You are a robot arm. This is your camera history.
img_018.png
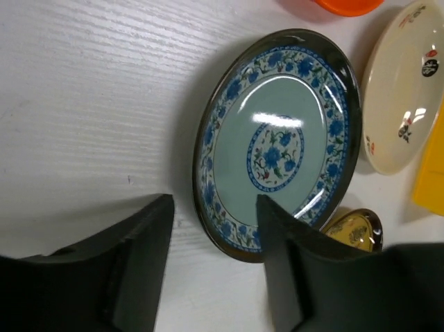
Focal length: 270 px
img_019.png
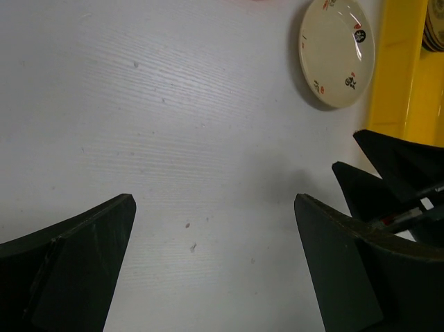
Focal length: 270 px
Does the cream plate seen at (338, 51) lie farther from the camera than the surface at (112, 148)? Yes
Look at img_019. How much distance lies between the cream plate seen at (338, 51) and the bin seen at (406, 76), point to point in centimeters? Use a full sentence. The actual distance between the cream plate seen at (338, 51) and the bin seen at (406, 76) is close to 10.6 cm.
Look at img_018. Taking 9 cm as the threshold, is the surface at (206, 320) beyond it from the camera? Yes
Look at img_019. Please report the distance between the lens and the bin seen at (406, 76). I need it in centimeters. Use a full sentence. From the lens, the bin seen at (406, 76) is about 38.7 cm away.
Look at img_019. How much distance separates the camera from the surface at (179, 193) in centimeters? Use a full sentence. The depth of the surface at (179, 193) is 29.0 cm.
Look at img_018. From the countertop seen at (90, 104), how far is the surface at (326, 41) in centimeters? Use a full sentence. The real-world distance between the countertop seen at (90, 104) and the surface at (326, 41) is approximately 14.0 cm.
